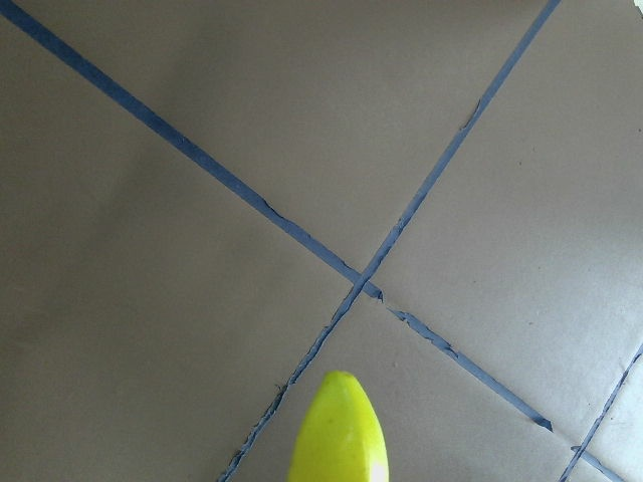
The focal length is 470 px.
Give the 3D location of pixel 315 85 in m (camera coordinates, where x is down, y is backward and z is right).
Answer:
(-0.120, -0.356, -0.005)

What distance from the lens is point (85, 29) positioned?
0.951ft

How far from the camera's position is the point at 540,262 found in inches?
19.13

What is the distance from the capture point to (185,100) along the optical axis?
320 millimetres

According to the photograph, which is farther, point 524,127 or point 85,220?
point 524,127

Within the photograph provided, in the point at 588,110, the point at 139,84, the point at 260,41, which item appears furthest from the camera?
the point at 588,110

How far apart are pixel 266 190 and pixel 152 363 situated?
15.3cm

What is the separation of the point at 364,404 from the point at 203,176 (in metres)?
0.22

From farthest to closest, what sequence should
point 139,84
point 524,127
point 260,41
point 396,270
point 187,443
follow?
point 524,127 > point 396,270 > point 187,443 > point 260,41 > point 139,84

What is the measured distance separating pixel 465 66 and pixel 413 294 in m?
0.21

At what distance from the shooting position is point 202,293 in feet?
1.14

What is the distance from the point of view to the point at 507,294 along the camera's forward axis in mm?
475

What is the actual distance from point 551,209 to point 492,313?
12.3 cm

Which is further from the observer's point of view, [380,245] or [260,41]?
[380,245]

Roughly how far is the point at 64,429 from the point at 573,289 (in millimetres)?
500

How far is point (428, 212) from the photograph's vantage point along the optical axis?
0.42 m

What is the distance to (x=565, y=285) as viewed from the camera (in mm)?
508

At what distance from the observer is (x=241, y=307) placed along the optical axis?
362mm

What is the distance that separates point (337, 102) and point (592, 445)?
0.53 metres

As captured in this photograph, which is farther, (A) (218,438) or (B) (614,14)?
(B) (614,14)

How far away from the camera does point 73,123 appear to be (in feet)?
0.97

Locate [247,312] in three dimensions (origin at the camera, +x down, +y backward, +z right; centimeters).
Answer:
(5.4, -36.5, -5.8)

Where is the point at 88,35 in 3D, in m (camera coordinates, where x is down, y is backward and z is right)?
(-0.130, -0.291, -0.146)
